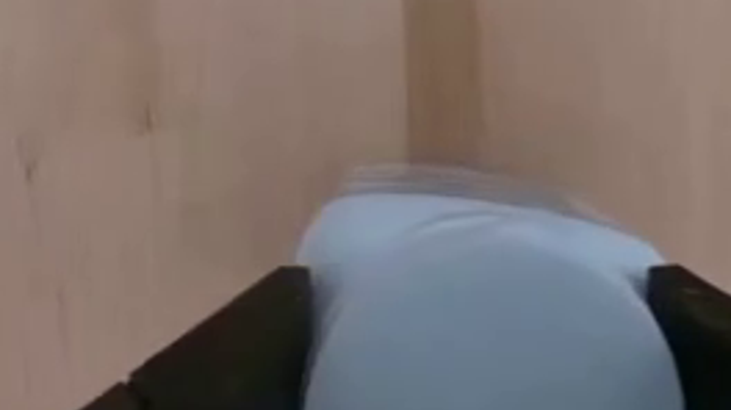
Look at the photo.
Q1. The point at (394, 311) is how far from the point at (516, 234) in cm? Number only.
A1. 1.4

Q2. Which one is more in the foreground, the point at (516, 234) or the point at (444, 159)?
A2. point at (516, 234)

Q3. The point at (15, 120) further away than the point at (394, 311)?
A3. Yes.

Q4. What is the depth value of the point at (402, 6) in cm? Number only.
A4. 16.1

Q5. Estimate depth: the point at (724, 181). Report lengths in cm. Number only.
A5. 16.3

